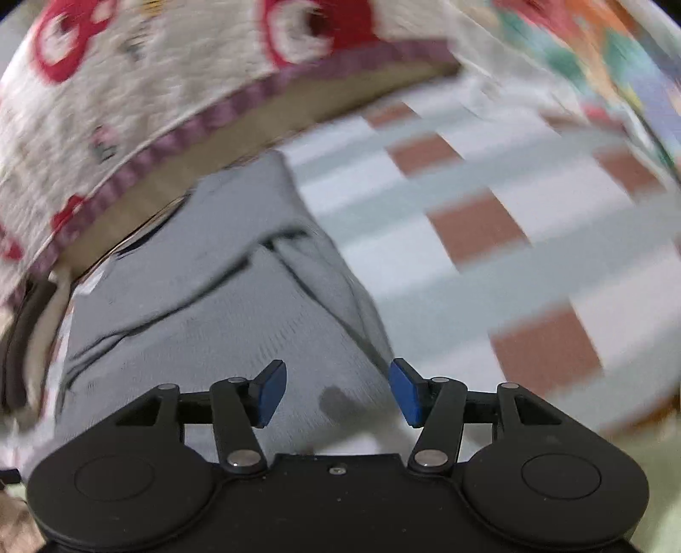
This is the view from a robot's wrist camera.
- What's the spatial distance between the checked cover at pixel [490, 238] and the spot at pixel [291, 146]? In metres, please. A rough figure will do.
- Approximately 0.37 meters
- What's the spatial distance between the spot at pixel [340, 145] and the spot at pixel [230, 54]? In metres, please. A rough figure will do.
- Approximately 0.24 meters
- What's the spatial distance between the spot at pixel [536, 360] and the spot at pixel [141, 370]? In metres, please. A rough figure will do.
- Approximately 0.37 meters
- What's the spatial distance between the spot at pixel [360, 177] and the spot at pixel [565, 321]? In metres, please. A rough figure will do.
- Approximately 0.26 meters
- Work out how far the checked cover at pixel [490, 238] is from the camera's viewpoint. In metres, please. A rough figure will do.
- Approximately 0.23 meters
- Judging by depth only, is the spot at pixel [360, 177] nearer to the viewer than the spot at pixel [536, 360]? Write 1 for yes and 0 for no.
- 0
